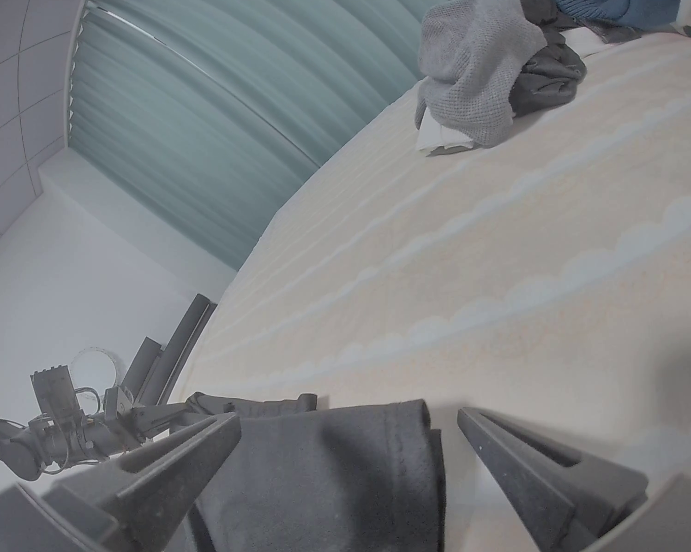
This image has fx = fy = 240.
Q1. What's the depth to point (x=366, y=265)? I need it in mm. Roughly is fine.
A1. 220 millimetres

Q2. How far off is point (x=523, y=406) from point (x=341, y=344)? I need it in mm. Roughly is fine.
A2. 129 millimetres

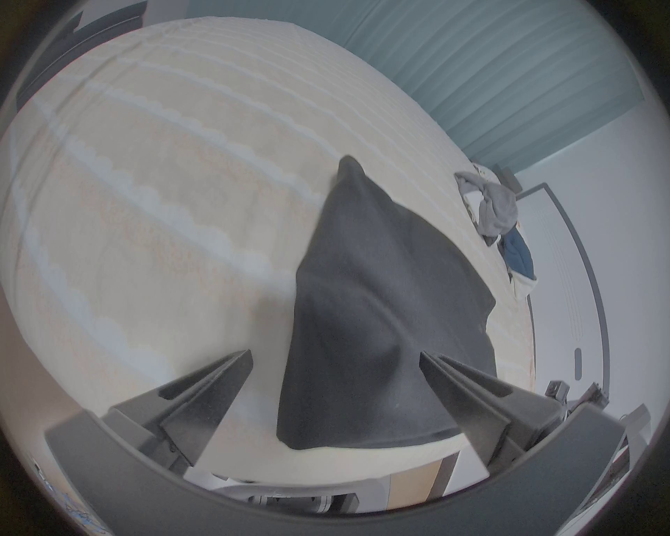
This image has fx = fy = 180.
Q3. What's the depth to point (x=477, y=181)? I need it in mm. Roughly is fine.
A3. 414 millimetres

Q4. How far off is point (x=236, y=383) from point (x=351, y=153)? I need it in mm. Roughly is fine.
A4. 239 millimetres

